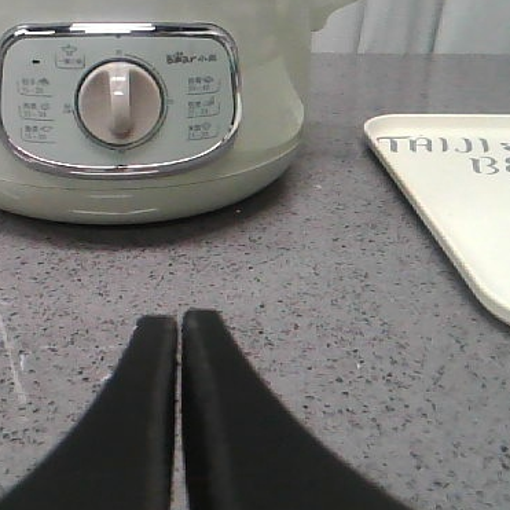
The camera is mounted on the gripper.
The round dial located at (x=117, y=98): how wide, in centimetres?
3.9 centimetres
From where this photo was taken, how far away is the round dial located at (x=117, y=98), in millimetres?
309 millimetres
